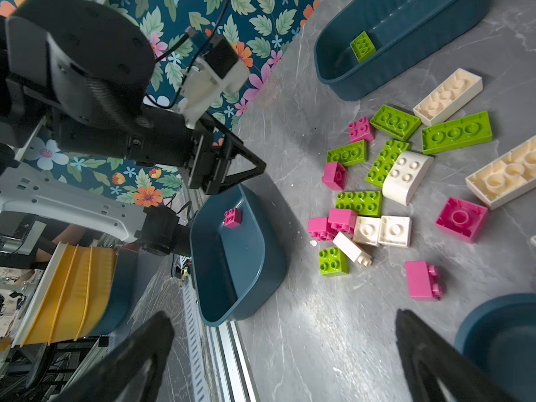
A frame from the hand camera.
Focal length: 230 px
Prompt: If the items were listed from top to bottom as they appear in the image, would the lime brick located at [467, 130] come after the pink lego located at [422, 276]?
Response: no

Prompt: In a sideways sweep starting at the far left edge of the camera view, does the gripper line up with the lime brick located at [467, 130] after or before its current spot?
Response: after

